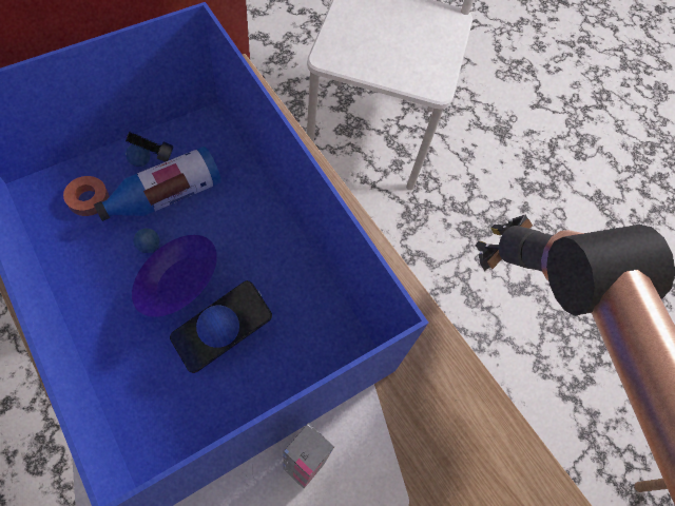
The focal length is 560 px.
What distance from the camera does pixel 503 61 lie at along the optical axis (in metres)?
2.341

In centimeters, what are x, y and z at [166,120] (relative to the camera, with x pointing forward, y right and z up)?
(102.2, -31.2, 24.1)

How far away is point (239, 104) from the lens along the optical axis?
3.058 feet

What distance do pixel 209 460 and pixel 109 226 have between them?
0.470 m

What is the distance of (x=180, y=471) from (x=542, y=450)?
52.6 cm

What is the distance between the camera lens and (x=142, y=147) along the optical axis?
0.918 m

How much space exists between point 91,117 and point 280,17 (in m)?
1.620

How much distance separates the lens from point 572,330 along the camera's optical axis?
182.1cm

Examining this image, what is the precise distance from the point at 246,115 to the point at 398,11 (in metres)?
1.040

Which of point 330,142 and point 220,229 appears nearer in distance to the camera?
point 220,229

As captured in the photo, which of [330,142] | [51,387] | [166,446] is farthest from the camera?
[330,142]

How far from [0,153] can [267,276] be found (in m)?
0.461

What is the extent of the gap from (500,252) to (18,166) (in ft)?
2.563

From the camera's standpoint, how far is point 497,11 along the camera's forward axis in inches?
97.54

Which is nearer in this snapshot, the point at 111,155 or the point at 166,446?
the point at 166,446

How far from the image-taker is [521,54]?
7.774ft

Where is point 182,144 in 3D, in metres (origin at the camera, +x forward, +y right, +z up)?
(1.005, -0.277, 0.194)

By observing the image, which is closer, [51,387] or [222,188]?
[51,387]

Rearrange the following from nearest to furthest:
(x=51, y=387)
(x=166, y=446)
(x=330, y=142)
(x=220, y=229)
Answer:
(x=51, y=387) < (x=166, y=446) < (x=220, y=229) < (x=330, y=142)

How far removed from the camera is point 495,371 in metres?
1.737

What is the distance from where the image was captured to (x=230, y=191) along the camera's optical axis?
0.971 metres

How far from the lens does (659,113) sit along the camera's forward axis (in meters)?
2.286

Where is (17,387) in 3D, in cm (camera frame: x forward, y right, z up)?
(159.4, -90.9, -38.2)
